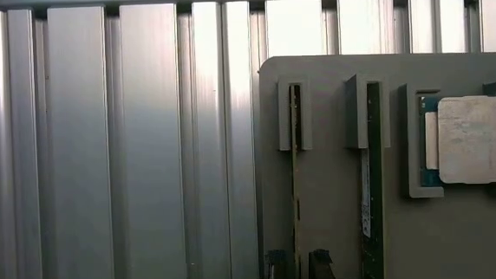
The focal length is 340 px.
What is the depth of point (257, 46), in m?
0.190
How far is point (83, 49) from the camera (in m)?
0.187
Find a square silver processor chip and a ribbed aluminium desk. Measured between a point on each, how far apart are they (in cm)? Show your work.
Square silver processor chip: at (475, 141), depth ≈ 16.7 cm
Ribbed aluminium desk: at (127, 174), depth ≈ 18.6 cm
Difference in the image plane ≈ 18.0 cm
Depth difference = 18.6 - 16.7 = 1.9 cm
Straight-line distance = √(difference in the image plane² + depth difference²) = √(18.0² + 1.9²) = 18.1 cm
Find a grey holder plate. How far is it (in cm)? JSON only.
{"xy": [330, 217], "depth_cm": 18.0}
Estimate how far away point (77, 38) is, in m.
0.187
